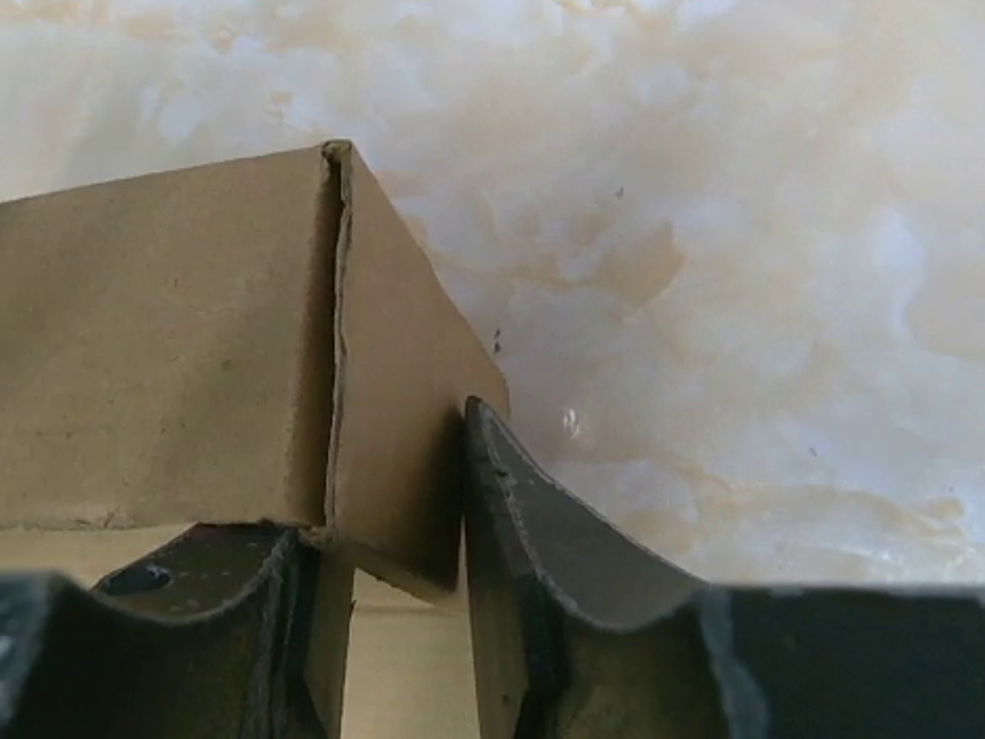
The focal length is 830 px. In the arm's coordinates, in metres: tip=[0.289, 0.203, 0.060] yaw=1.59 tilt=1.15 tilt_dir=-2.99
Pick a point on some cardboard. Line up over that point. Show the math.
Cardboard: pixel (230, 342)
Spot straight below the gripper: (412, 424)
Error right in the image ≈ -0.008 m
Error up in the image ≈ 0.004 m
Image right, in the arm's axes = (cos(yaw), sin(yaw)) = (cos(1.59), sin(1.59)) = (-0.019, 1.000)
Image up, in the arm's axes = (-sin(yaw), cos(yaw)) = (-1.000, -0.019)
Move = error right * image right + error up * image up = -0.008 * (-0.019, 1.000) + 0.004 * (-1.000, -0.019) = (-0.004, -0.008) m
New position = tip + move = (0.289, 0.203) + (-0.004, -0.008) = (0.285, 0.195) m
Length of the move = sqrt((-0.004)^2 + (-0.008)^2) = 0.009 m
Lined up before the move (within 0.02 m)? 0.009 < 0.02, so yes
